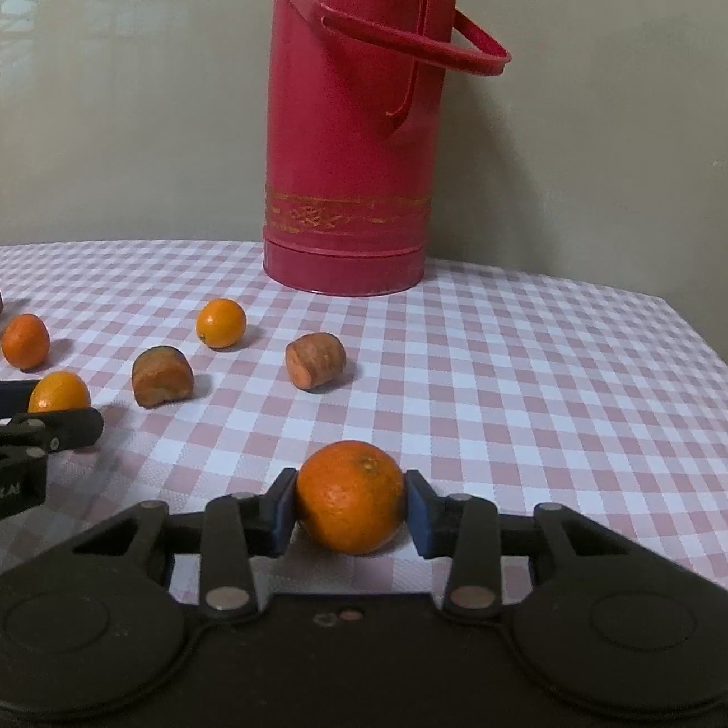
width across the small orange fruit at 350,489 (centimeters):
3.3
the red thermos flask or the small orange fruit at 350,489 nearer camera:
small orange fruit
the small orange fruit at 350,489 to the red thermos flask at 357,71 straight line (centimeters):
27.1
